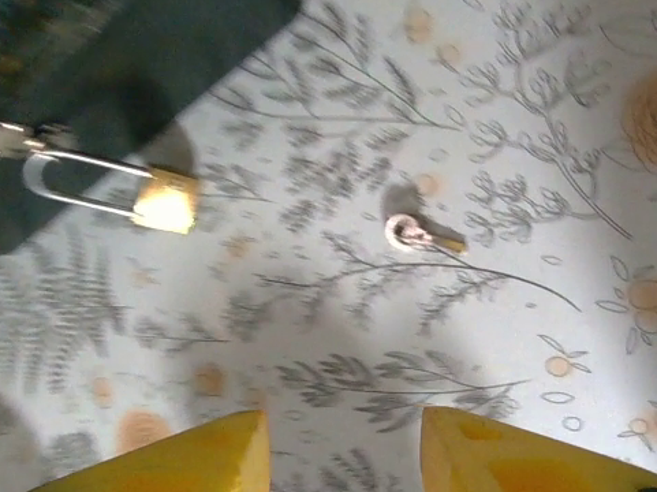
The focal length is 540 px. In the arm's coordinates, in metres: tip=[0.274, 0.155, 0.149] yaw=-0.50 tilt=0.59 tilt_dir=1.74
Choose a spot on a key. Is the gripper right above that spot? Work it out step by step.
Key: at (418, 233)
Going straight down, the gripper lands at: (469, 320)
Gap right in the image ≈ -0.020 m
Gap up in the image ≈ 0.037 m
Image right, in the arm's axes = (cos(yaw), sin(yaw)) = (cos(-0.50), sin(-0.50)) = (0.878, -0.479)
Image up, in the arm's axes = (-sin(yaw), cos(yaw)) = (0.479, 0.878)
Move = gap right × image right + gap up × image up = -0.020 × (0.878, -0.479) + 0.037 × (0.479, 0.878) = (0.000, 0.042) m
Target = tip + move = (0.274, 0.155) + (0.000, 0.042) = (0.274, 0.197) m
Length of the move = √(0.000² + 0.042²) = 0.042 m
Lined up (within 0.02 m)? 0.042 ≥ 0.02, so no
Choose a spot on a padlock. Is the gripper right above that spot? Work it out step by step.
Padlock: at (123, 187)
Going straight down, the gripper lands at: (469, 320)
Gap right in the image ≈ -0.181 m
Gap up in the image ≈ 0.064 m
Image right, in the arm's axes = (cos(yaw), sin(yaw)) = (cos(-0.50), sin(-0.50)) = (0.878, -0.479)
Image up, in the arm's axes = (-sin(yaw), cos(yaw)) = (0.479, 0.878)
Move = gap right × image right + gap up × image up = -0.181 × (0.878, -0.479) + 0.064 × (0.479, 0.878) = (-0.128, 0.143) m
Target = tip + move = (0.274, 0.155) + (-0.128, 0.143) = (0.146, 0.298) m
Length of the move = √((-0.128)² + 0.143²) = 0.192 m
Lined up (within 0.02 m)? 0.192 ≥ 0.02, so no
